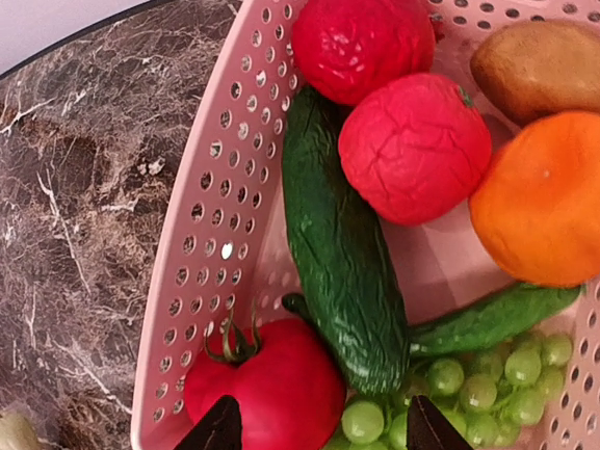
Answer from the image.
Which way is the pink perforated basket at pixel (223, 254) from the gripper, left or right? left
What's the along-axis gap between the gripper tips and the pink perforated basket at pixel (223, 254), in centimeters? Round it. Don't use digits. nine centimetres
